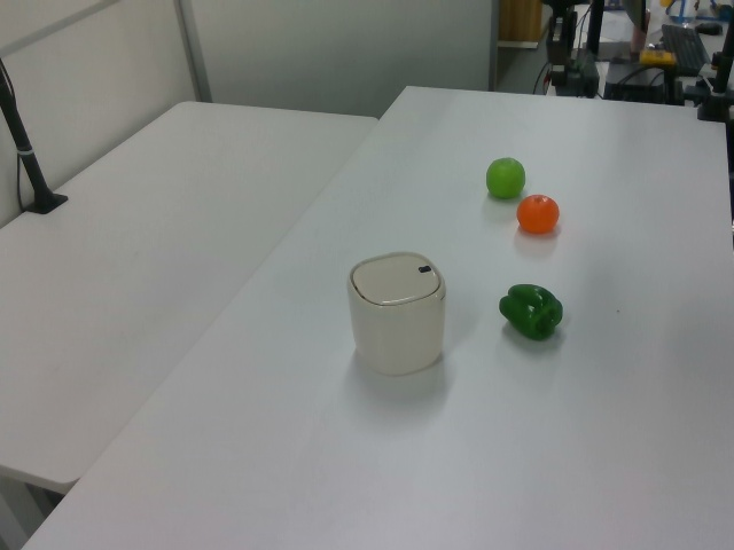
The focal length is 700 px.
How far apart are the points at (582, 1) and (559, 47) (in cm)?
6.7
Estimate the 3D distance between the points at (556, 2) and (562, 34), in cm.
4.8
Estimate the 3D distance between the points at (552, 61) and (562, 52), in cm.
3.3
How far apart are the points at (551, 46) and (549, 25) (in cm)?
4.4
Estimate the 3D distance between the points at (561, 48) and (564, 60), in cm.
3.0
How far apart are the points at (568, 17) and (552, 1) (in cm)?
3.4
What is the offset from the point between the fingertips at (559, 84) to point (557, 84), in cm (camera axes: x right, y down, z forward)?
-0.4, 0.2, -0.6
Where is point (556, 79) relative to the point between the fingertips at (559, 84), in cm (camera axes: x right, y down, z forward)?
-0.8, -0.3, -1.5
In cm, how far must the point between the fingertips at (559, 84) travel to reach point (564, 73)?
2.3
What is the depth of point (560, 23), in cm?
99.7
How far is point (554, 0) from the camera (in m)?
0.984
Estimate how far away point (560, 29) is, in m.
0.995
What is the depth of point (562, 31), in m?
1.004
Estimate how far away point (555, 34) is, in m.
0.995
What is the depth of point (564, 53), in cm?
101.2
